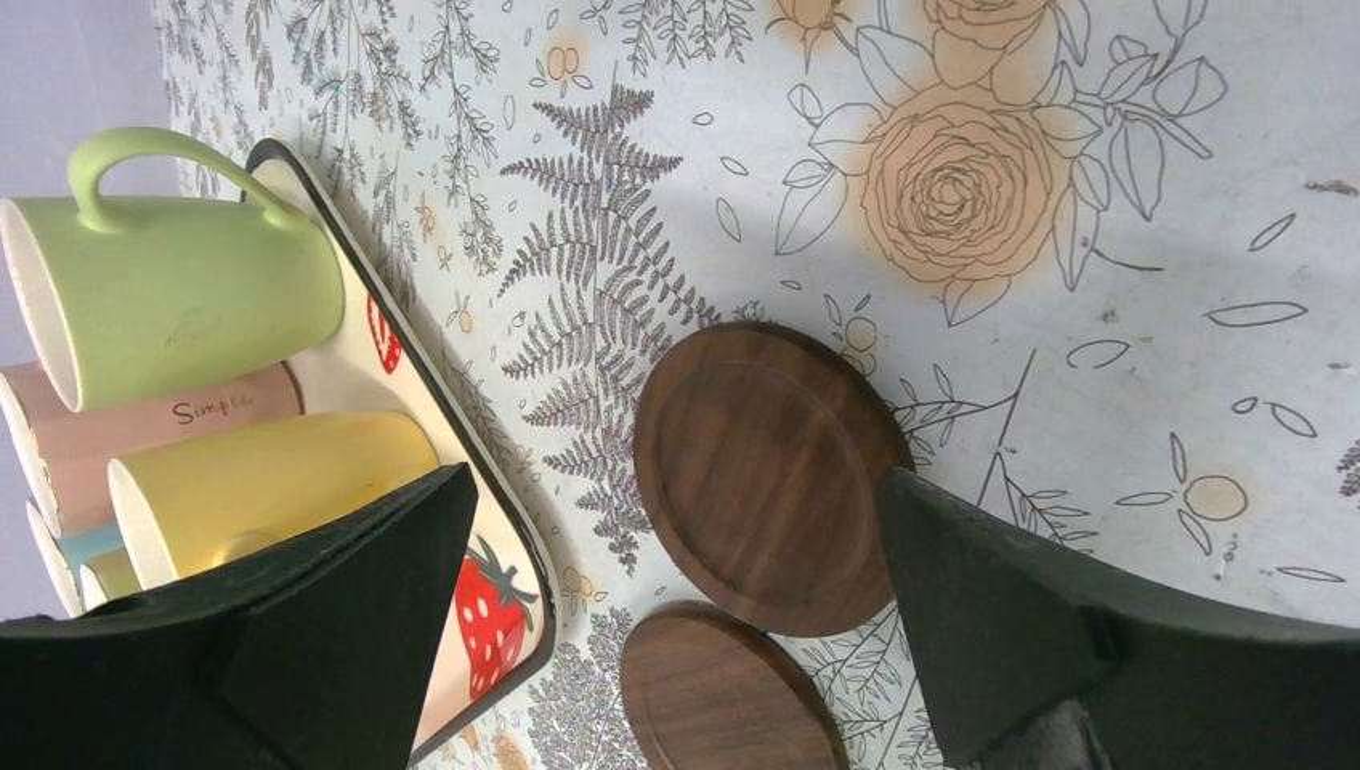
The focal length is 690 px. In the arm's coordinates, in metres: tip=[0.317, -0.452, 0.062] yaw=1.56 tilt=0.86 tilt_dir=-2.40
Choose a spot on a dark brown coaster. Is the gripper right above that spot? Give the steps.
Dark brown coaster: at (767, 445)
Going straight down, the gripper lands at: (775, 428)
Offset right in the picture ≈ -0.003 m
Offset up in the picture ≈ -0.005 m
Picture right, in the arm's axes = (cos(yaw), sin(yaw)) = (cos(1.56), sin(1.56)) = (0.011, 1.000)
Picture up, in the arm's axes = (-sin(yaw), cos(yaw)) = (-1.000, 0.011)
Move = offset right × picture right + offset up × picture up = -0.003 × (0.011, 1.000) + (-0.005) × (-1.000, 0.011) = (0.005, -0.003) m
Goal = tip + move = (0.317, -0.452) + (0.005, -0.003) = (0.322, -0.455) m
Length of the move = √(0.005² + (-0.003)²) = 0.006 m
Lined up (within 0.02 m)? 0.006 < 0.02, so yes
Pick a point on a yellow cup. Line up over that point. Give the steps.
Yellow cup: at (218, 493)
Going straight down, the gripper lands at: (775, 428)
Offset right in the picture ≈ -0.172 m
Offset up in the picture ≈ -0.040 m
Picture right, in the arm's axes = (cos(yaw), sin(yaw)) = (cos(1.56), sin(1.56)) = (0.011, 1.000)
Picture up, in the arm's axes = (-sin(yaw), cos(yaw)) = (-1.000, 0.011)
Move = offset right × picture right + offset up × picture up = -0.172 × (0.011, 1.000) + (-0.040) × (-1.000, 0.011) = (0.038, -0.172) m
Goal = tip + move = (0.317, -0.452) + (0.038, -0.172) = (0.355, -0.624) m
Length of the move = √(0.038² + (-0.172)²) = 0.176 m
Lined up before the move (within 0.02 m)? 0.176 ≥ 0.02, so no
